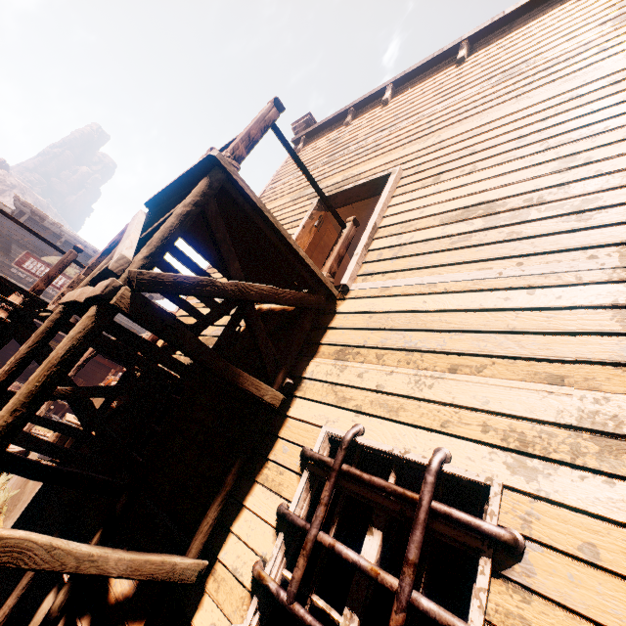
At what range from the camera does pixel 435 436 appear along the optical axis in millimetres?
2230

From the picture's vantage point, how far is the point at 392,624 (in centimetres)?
164

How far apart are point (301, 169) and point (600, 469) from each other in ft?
11.6

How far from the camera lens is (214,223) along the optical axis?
268cm

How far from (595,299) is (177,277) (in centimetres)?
296

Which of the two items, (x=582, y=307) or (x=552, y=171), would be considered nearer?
(x=582, y=307)

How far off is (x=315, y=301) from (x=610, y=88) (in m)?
3.81

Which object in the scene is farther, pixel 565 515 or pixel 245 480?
pixel 245 480

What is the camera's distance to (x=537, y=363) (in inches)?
83.9

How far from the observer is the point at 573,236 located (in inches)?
99.6

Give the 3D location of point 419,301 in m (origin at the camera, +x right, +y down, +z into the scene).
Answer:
(1.04, -0.11, 3.06)

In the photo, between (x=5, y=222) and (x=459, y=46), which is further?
(x=5, y=222)

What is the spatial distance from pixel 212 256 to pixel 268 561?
3.33 m

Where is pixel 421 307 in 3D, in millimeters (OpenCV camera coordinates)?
(1034, -51, 2994)

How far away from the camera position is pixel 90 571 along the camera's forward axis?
196cm

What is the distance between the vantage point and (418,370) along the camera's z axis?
263 cm

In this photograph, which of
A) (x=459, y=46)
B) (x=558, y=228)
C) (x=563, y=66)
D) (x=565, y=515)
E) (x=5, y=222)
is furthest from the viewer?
(x=5, y=222)

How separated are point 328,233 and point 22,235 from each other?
1965cm

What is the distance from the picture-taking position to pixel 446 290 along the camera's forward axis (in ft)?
9.64

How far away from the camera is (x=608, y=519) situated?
152 centimetres

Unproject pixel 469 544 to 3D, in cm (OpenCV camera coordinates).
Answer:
(87, 128, 174)

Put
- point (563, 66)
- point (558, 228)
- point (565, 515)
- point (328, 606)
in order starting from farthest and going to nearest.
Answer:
1. point (563, 66)
2. point (558, 228)
3. point (328, 606)
4. point (565, 515)

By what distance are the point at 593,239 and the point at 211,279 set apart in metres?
3.00
